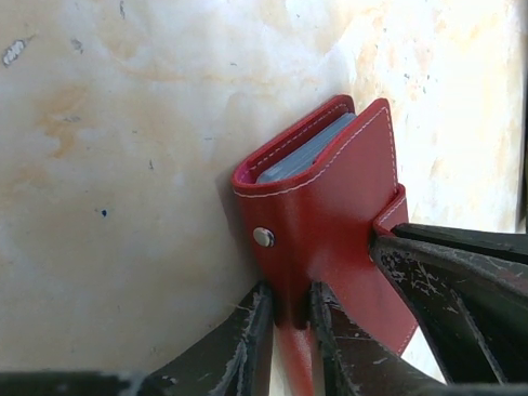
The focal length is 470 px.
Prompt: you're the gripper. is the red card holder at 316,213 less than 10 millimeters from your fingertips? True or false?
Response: False

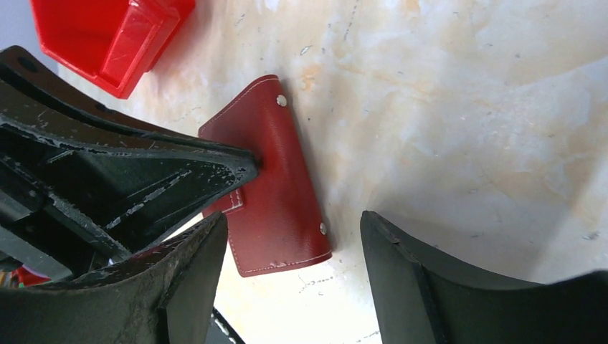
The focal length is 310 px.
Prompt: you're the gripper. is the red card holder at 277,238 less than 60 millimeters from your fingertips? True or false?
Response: True

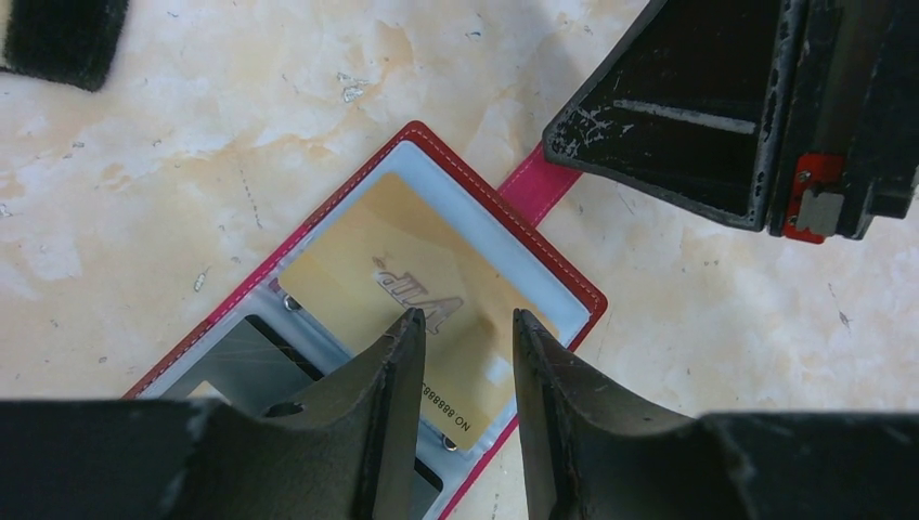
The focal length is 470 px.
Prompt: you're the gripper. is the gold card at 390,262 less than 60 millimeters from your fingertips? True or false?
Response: True

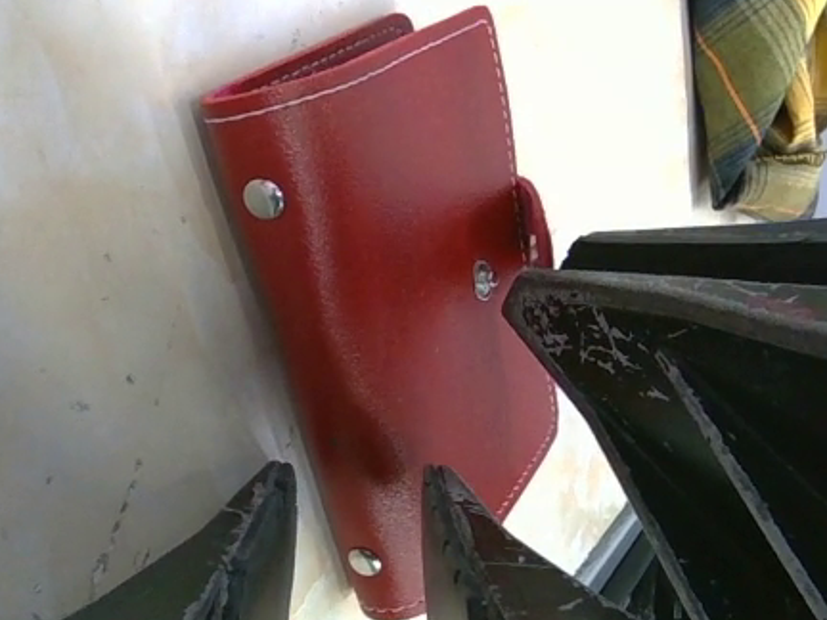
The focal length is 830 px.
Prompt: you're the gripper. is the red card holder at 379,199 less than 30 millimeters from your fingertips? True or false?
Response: False

